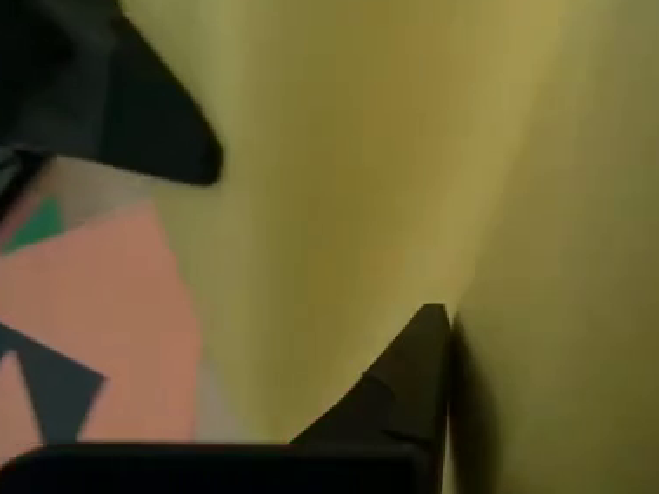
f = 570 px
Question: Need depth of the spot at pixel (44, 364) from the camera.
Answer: 50 centimeters.

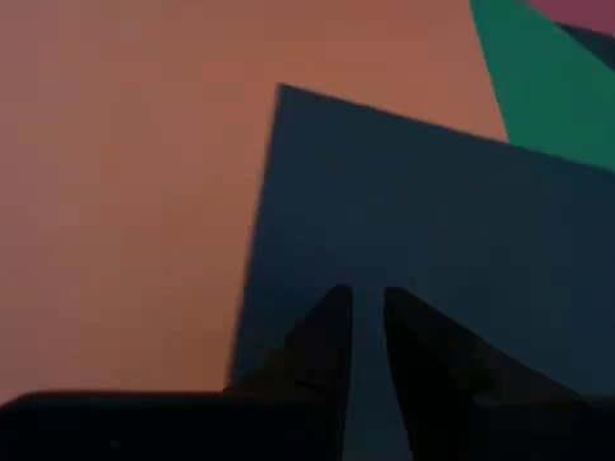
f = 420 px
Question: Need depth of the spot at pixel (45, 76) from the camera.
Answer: 12 centimeters.

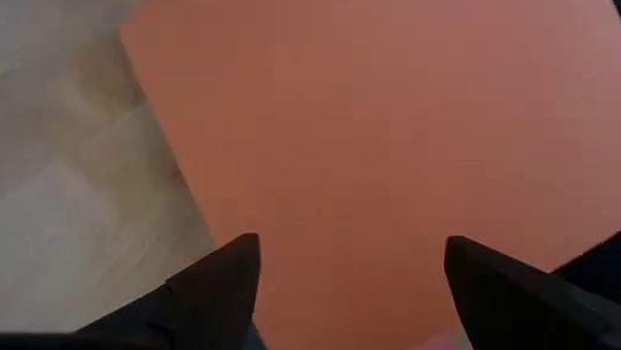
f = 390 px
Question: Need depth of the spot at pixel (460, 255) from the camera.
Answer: 10 centimeters.

